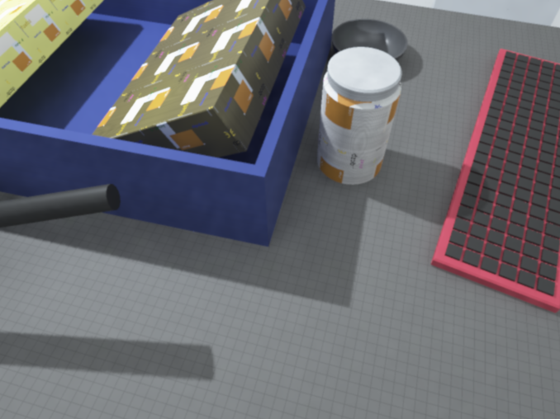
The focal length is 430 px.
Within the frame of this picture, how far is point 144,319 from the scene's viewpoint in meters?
0.438

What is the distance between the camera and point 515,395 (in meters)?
0.389

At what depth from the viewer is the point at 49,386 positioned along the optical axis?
402 millimetres

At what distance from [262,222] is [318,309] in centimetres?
10.6

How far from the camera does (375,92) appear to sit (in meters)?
0.423

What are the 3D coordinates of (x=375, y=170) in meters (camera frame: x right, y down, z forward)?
(0.116, -0.048, 0.525)

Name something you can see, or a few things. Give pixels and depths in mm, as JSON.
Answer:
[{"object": "jar", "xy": [357, 114], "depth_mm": 441}, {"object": "bowl", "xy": [370, 36], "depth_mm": 708}, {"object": "box", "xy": [211, 72], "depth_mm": 460}, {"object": "keyboard", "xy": [517, 182], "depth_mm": 520}]

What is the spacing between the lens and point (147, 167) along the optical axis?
16.60 inches

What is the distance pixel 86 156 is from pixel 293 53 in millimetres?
394

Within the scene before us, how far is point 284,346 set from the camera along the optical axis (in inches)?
16.54

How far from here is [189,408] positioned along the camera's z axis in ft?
1.275

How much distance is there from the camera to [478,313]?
0.437 metres

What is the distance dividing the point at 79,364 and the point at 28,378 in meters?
0.044

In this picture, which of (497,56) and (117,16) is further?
(117,16)

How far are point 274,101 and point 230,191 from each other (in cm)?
25.4

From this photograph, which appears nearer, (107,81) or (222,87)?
(222,87)

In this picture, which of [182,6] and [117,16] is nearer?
[182,6]

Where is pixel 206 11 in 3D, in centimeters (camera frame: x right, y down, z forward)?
(-10.4, -27.8, 61.3)
